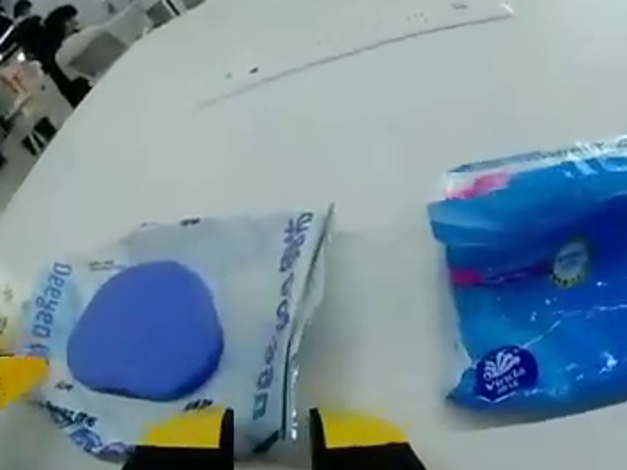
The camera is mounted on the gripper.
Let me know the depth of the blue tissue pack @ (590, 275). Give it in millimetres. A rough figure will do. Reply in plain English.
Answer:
93 millimetres.
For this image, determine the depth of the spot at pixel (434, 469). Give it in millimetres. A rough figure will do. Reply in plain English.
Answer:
Around 96 millimetres.
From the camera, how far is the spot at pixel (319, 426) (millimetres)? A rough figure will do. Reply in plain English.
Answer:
Its depth is about 98 millimetres.
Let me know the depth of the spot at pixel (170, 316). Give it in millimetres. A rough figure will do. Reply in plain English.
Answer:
159 millimetres, roughly.
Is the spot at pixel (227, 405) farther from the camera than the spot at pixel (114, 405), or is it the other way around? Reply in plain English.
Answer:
The spot at pixel (114, 405), I'd say.
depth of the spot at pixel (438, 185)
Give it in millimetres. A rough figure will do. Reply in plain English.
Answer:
About 163 millimetres from the camera.
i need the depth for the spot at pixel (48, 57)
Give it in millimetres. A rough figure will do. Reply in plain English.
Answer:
Approximately 2402 millimetres.
